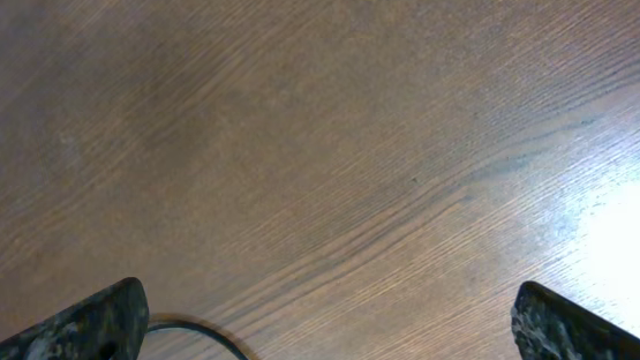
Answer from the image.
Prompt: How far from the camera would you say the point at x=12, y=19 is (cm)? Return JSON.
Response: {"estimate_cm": 30.2}

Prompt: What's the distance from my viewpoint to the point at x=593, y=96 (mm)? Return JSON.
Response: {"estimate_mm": 247}

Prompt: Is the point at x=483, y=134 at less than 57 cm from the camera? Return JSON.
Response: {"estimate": true}

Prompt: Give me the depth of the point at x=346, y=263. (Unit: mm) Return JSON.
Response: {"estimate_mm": 296}

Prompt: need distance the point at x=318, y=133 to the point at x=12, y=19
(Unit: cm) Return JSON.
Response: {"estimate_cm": 26.6}

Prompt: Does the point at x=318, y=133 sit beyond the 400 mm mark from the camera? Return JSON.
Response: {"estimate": false}

